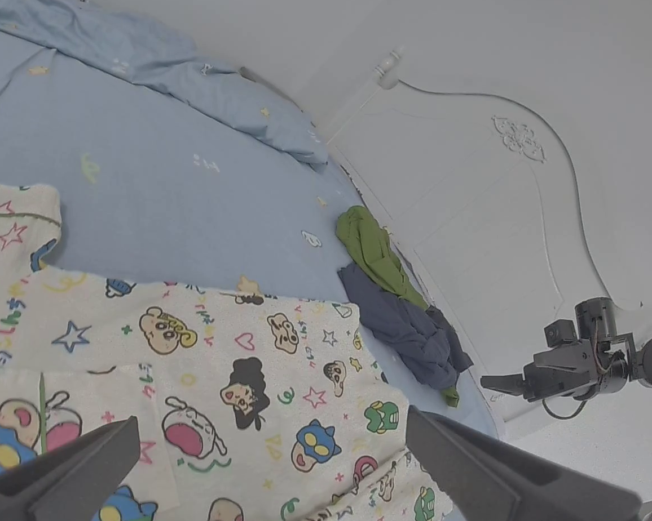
How far from the camera would you say point [236, 43] is in cm?
131.5

Check whether the distance from the camera to point [484, 271] is below 40 cm. True or false?
false

What's the depth of point [221, 38] in this frame in cm?
126.2

From where this photo was taken, how far away is point [117, 330] in cm?
17.7

Find the distance between point [148, 100] and the camera. Measure in cm.
42.8

